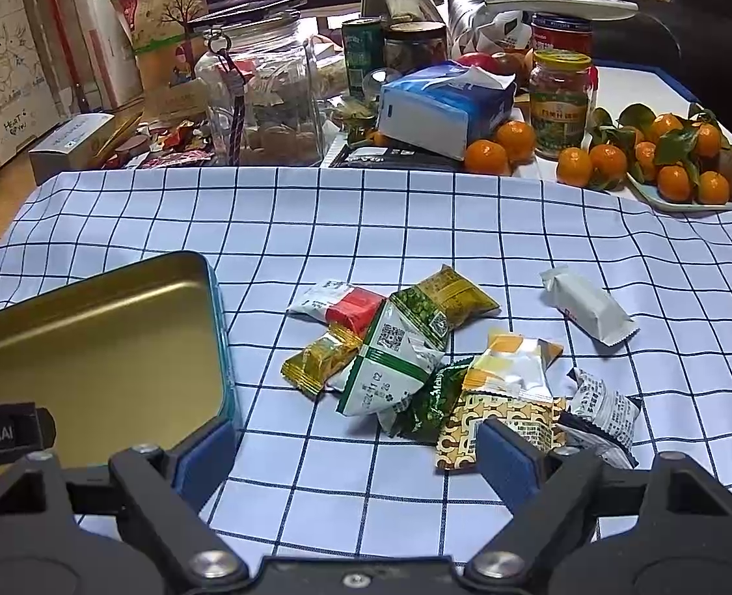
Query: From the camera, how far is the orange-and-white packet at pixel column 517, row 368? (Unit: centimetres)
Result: Somewhere near 27.7 centimetres.
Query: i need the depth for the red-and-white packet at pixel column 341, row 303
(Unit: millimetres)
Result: That's 352 millimetres.
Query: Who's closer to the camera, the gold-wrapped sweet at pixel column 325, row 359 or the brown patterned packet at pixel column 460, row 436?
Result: Looks like the brown patterned packet.
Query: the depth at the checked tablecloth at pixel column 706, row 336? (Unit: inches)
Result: About 11.8 inches from the camera.
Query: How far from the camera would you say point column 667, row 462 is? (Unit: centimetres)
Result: 7.8 centimetres.
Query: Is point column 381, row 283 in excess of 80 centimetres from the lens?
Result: No.
